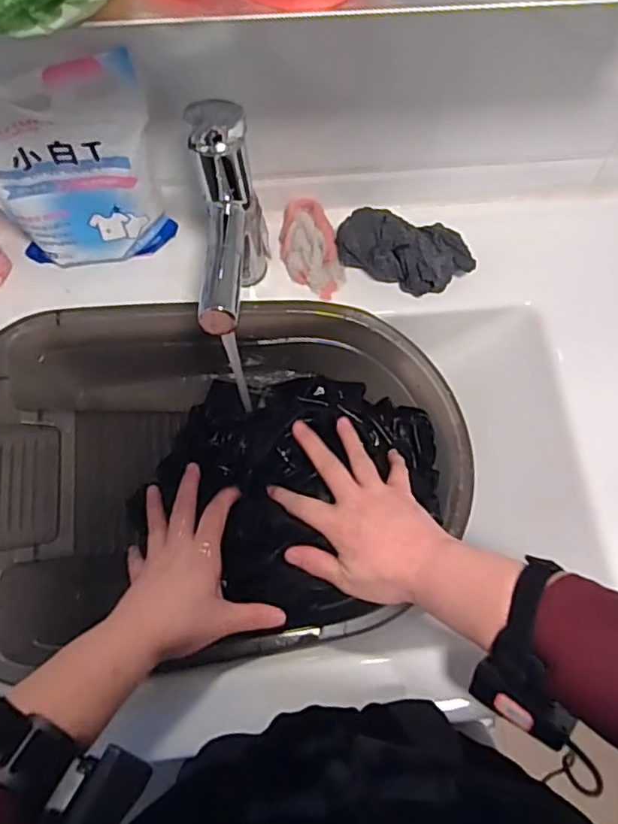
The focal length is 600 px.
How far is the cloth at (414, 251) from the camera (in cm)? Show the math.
Edges: (343, 220), (471, 272)
Physical size ≈ 14.2 cm
Apparent size = √((471 - 343)² + (272 - 220)²) = 138 px
Depth = focal length × physical size / apparent size = 600 × 14.2 / 138 = 61.7 cm
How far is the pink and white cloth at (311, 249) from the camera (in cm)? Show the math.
Edges: (296, 198), (322, 299)
Physical size ≈ 11.0 cm
Apparent size = √((322 - 296)² + (299 - 198)²) = 104 px
Depth = focal length × physical size / apparent size = 600 × 11.0 / 104 = 63.5 cm
